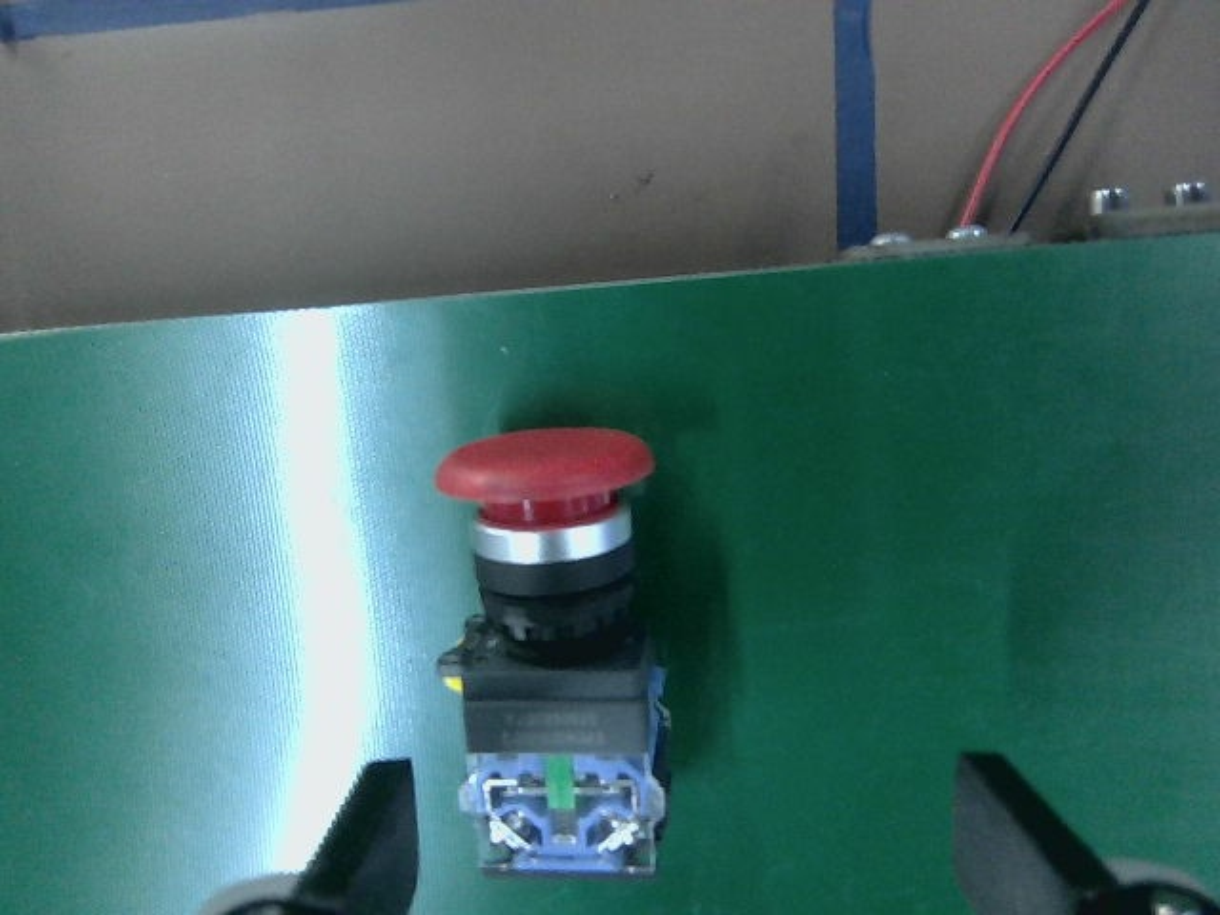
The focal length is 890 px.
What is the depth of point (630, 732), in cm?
15.5
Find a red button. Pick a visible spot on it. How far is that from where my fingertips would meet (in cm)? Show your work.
Where the fingertips would meet: pixel (679, 776), depth ≈ 16.0 cm
Red button: pixel (536, 477), depth ≈ 15.4 cm
Ahead = object depth - fingertip depth = 15.4 - 16.0 = -0.6 cm
Right of the fingertips ≈ -2.5 cm
Down from the fingertips ≈ -5.4 cm
Total distance = √(ahead² + right² + down²) = √((-0.6)² + (-2.5)² + (-5.4)²) = 6.0 cm
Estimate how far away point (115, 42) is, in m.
0.25
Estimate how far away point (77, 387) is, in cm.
18.7
